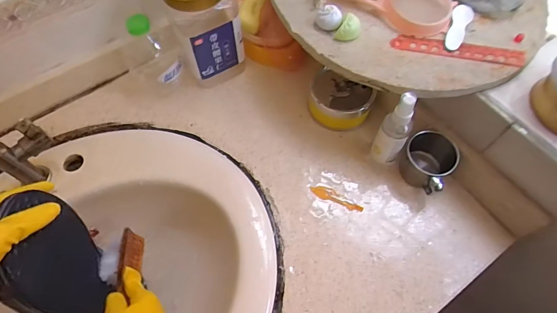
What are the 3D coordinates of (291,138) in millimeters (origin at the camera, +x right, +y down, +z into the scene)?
(21, -28, 550)

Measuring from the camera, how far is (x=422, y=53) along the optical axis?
0.438 m

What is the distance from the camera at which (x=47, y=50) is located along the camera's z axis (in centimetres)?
54.0

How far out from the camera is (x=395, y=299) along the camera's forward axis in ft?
1.442

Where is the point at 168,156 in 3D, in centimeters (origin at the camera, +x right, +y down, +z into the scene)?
(-16.2, 0.0, 51.3)

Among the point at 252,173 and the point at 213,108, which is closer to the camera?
the point at 252,173

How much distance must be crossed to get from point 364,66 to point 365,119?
0.141 m

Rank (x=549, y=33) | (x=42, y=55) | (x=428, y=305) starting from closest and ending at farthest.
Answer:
(x=428, y=305) < (x=549, y=33) < (x=42, y=55)

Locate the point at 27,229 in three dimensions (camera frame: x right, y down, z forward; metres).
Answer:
(-0.243, 0.071, 0.338)

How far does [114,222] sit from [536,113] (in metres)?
0.618

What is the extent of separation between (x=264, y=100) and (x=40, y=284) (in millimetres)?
395

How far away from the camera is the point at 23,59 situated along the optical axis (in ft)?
1.741

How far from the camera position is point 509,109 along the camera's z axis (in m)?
0.423

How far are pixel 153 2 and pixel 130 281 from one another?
422 mm

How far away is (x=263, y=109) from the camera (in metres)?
0.576

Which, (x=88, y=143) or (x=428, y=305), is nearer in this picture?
(x=428, y=305)

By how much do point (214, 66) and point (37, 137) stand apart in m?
0.265

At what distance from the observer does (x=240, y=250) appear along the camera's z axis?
1.505ft

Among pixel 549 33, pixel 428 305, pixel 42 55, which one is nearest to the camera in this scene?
pixel 428 305

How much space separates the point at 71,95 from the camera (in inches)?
23.20

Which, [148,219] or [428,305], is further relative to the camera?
[148,219]

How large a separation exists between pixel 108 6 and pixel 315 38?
324 millimetres

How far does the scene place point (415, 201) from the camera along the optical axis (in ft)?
1.647
